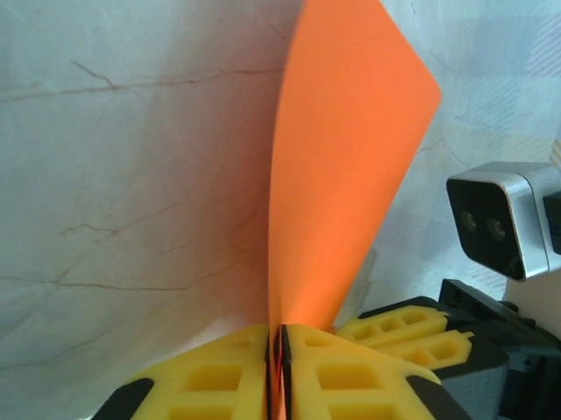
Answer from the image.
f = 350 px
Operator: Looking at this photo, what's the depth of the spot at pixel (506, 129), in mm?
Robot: 270 millimetres
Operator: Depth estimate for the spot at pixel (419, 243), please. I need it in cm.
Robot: 20.4 centimetres
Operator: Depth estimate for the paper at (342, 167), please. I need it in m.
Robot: 0.121 metres
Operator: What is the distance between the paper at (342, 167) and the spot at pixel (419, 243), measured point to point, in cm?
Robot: 10.9 centimetres
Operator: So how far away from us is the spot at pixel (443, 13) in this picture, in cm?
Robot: 14.6 centimetres
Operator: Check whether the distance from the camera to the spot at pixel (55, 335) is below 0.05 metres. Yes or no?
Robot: No
